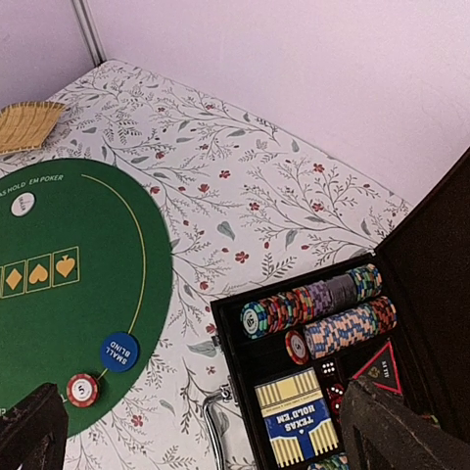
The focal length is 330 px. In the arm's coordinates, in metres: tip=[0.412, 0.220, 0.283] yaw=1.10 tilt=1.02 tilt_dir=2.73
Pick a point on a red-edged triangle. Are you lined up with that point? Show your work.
Red-edged triangle: pixel (381, 369)
Going straight down, the gripper lands at: (230, 419)
Offset right in the image: about 0.166 m
Offset up in the image: about 0.032 m
Image right, in the arm's axes = (cos(yaw), sin(yaw)) = (cos(1.10), sin(1.10)) = (0.454, 0.891)
Image up, in the arm's axes = (-sin(yaw), cos(yaw)) = (-0.891, 0.454)
Move = offset right * image right + offset up * image up = 0.166 * (0.454, 0.891) + 0.032 * (-0.891, 0.454) = (0.047, 0.162) m
New position = tip + move = (0.412, 0.220) + (0.047, 0.162) = (0.459, 0.382) m
Length of the move = sqrt(0.047^2 + 0.162^2) = 0.169 m
Lined up (within 0.02 m)? 0.169 >= 0.02, so no
